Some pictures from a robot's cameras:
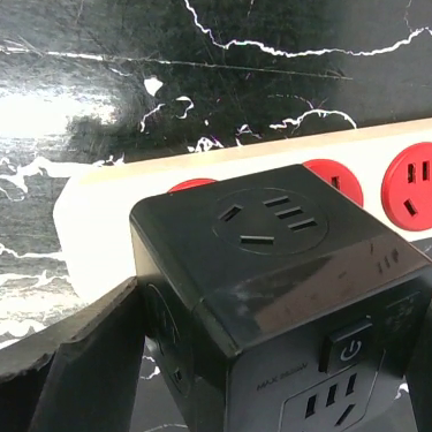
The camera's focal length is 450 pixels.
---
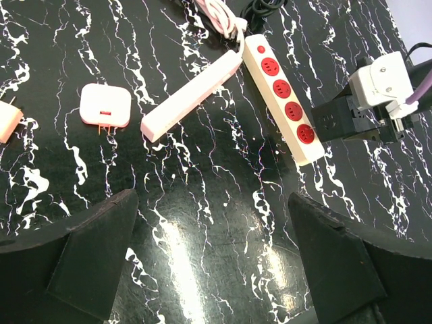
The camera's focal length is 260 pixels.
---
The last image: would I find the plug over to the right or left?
left
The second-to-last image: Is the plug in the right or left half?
right
